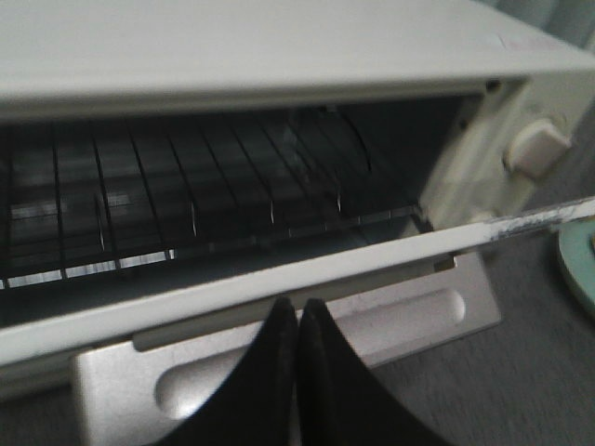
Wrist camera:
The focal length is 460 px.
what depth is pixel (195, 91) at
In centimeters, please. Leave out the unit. 15.5
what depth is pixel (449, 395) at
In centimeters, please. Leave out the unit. 29.2
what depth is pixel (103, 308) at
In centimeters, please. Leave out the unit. 14.3
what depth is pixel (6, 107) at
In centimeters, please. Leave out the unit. 13.6
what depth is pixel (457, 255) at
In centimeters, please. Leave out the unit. 19.3
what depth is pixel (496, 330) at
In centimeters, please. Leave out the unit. 33.9
